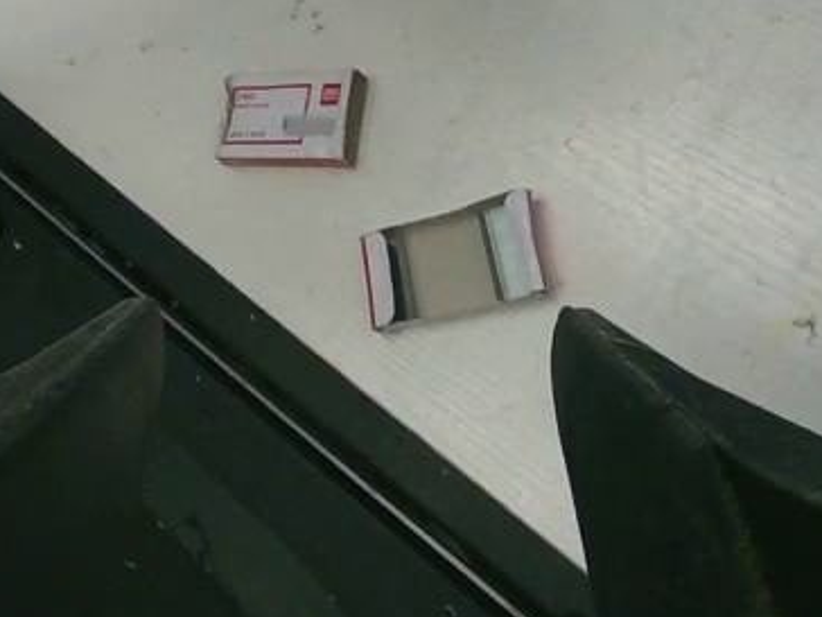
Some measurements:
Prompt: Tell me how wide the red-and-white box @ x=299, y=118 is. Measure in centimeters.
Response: 4.0 centimetres

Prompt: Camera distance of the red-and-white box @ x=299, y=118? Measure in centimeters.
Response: 37.3 centimetres

